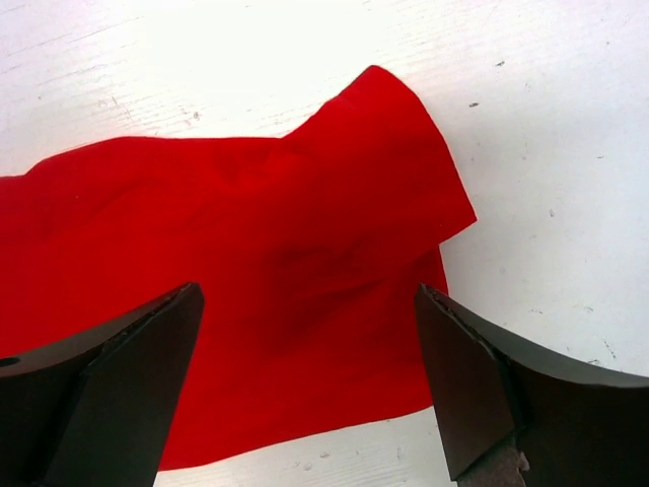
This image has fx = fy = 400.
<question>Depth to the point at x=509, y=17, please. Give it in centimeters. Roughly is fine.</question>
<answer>19 centimeters</answer>
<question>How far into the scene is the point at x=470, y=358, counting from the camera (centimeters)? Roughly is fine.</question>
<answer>10 centimeters</answer>
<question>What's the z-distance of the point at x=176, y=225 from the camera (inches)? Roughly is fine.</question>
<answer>9 inches</answer>
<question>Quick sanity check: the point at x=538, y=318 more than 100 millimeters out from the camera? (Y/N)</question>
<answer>Y</answer>
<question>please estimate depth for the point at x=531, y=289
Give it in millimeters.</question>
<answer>230 millimeters</answer>
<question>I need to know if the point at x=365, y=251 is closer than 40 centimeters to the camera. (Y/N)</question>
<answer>Y</answer>
